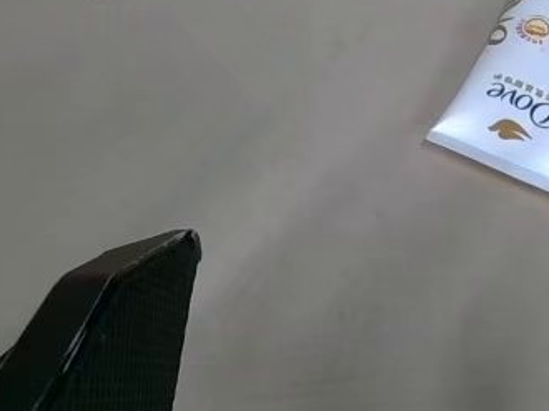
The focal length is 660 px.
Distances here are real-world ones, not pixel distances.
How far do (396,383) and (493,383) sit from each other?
2.8cm

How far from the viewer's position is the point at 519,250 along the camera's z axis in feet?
0.690

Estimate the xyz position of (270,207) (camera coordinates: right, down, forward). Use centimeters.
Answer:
(-0.1, 0.1, 21.8)

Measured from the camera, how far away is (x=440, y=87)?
25.0 cm

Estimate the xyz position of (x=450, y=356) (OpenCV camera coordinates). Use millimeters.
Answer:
(52, 45, 188)

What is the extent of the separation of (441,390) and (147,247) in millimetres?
117

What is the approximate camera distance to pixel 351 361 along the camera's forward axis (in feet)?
0.609

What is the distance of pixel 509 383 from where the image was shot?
18.2 cm

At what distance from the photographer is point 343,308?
19.6 cm

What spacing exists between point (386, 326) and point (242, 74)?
0.114 m

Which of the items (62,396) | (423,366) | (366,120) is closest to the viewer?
(62,396)

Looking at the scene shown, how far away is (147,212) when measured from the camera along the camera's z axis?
0.214 metres

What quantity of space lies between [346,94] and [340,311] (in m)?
0.091

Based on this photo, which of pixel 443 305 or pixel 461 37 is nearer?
pixel 443 305

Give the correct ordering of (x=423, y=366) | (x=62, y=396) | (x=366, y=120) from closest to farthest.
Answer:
1. (x=62, y=396)
2. (x=423, y=366)
3. (x=366, y=120)

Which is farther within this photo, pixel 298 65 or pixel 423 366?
pixel 298 65

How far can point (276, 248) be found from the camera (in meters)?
0.208

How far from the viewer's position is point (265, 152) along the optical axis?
231mm

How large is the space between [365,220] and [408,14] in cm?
10.8

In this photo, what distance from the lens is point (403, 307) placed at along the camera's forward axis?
19.7 centimetres

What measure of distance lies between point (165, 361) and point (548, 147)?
0.181 metres

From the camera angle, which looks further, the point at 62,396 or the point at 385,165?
the point at 385,165

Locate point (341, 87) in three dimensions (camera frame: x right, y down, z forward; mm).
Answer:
(26, -45, 250)
